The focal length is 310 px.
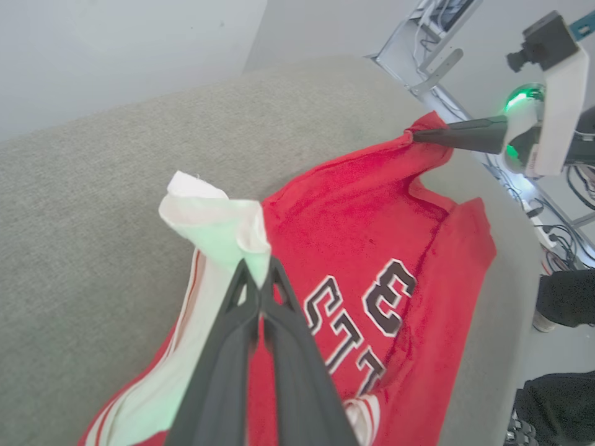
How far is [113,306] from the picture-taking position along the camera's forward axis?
0.19 metres

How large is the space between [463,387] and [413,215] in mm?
181

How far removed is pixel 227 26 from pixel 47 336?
45.7 cm

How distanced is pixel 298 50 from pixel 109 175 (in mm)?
504

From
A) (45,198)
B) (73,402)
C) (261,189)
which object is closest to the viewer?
(73,402)

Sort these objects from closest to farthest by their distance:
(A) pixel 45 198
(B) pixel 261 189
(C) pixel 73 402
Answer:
(C) pixel 73 402 → (A) pixel 45 198 → (B) pixel 261 189

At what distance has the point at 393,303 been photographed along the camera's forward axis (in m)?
0.30

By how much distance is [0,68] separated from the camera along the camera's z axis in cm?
26.3

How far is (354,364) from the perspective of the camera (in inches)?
9.92

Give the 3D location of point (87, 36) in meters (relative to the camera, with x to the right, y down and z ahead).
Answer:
(-0.238, -0.213, 0.303)

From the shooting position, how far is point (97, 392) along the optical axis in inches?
6.40

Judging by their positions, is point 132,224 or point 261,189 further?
point 261,189

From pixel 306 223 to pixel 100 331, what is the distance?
18.3cm

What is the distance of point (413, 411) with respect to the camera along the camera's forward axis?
25.8 cm

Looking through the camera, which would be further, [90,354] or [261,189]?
[261,189]

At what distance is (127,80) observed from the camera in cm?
38.4

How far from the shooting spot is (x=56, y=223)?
0.655 ft

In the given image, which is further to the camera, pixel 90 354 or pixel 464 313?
pixel 464 313

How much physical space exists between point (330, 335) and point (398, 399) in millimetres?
77

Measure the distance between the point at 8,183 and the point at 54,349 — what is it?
132mm

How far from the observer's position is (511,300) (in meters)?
0.42

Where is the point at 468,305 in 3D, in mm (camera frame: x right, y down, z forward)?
(179, 86, 338)

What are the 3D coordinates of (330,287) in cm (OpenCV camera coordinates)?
(2.8, 5.6, 27.0)
